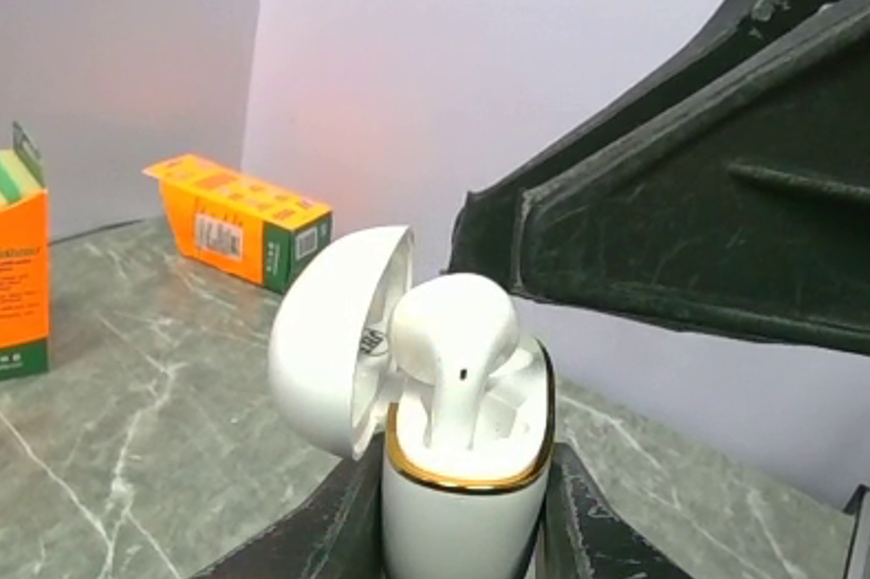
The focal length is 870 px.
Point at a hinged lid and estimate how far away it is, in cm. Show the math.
Pixel: (327, 357)
Endpoints: (273, 323), (386, 344)
Size in the image = √((386 − 273)² + (344 − 323)²) = 115 px
True size ≈ 1.5 cm
Depth = focal length × true size / size in the image = 870 × 1.5 / 115 = 11.3 cm
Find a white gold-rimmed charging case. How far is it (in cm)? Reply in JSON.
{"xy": [459, 507], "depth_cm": 10.9}
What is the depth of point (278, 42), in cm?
87.0
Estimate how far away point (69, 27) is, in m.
0.707
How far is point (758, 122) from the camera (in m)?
0.122
